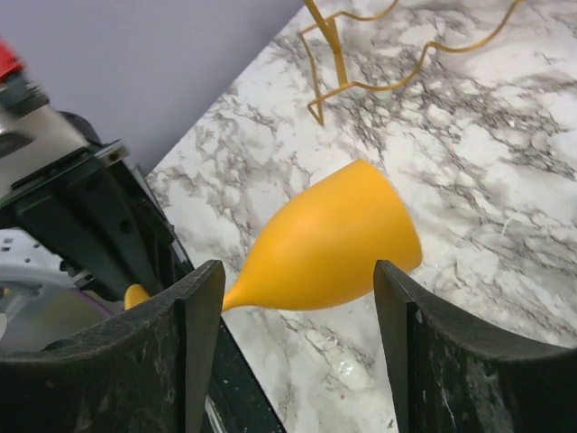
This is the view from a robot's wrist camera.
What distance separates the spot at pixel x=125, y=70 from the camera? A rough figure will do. Depth: 67 cm.
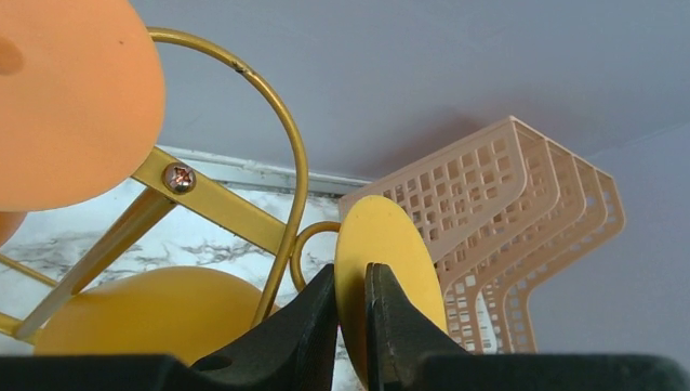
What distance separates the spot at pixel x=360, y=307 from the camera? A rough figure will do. Depth: 14 cm.
